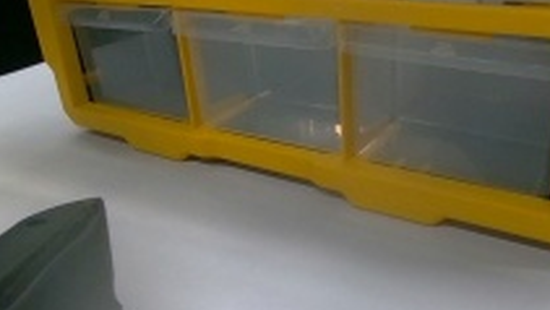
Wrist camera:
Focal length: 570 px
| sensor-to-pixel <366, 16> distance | 28.7 centimetres |
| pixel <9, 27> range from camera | 110.0 centimetres |
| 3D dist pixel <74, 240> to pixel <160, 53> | 33.1 centimetres |
